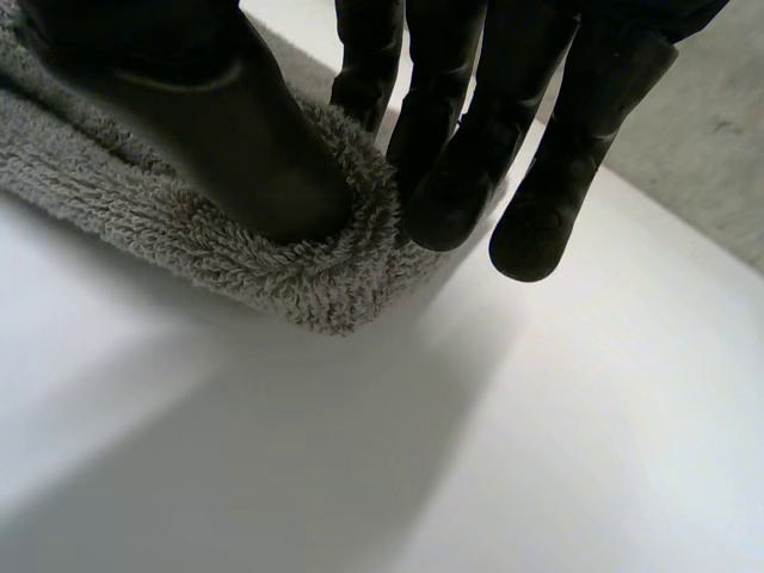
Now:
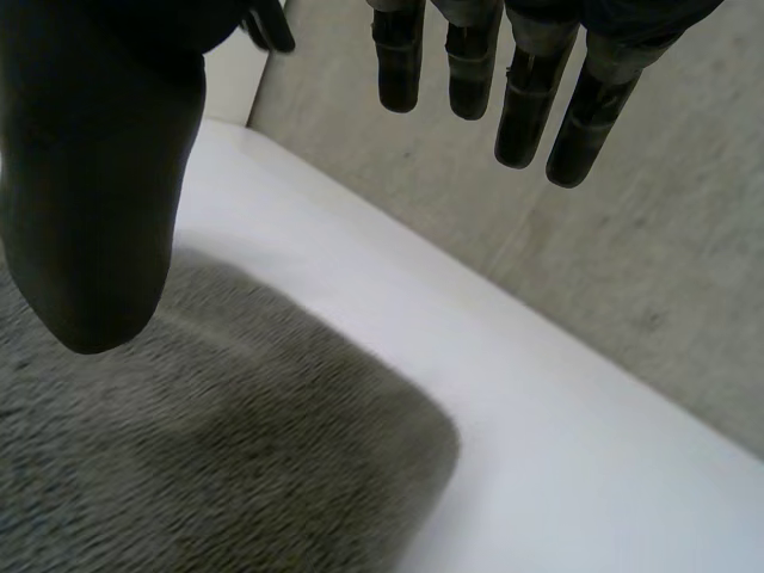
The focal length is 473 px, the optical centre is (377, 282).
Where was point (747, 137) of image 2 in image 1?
out of view
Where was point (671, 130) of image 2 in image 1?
out of view
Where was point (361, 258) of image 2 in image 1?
out of view
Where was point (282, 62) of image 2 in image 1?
out of view
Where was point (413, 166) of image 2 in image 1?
out of view
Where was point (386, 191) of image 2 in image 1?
out of view
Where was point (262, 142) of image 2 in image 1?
out of view
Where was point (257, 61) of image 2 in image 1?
out of view
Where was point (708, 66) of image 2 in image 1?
out of view
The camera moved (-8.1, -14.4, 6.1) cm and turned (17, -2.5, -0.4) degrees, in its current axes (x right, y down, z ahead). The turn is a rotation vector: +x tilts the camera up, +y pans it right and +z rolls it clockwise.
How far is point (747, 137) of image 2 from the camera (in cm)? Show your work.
Match in image 1: out of view, so can't triangulate
Depth ≈ 51.1 cm
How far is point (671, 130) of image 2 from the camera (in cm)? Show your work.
Match in image 1: out of view, so can't triangulate
Depth ≈ 54.9 cm
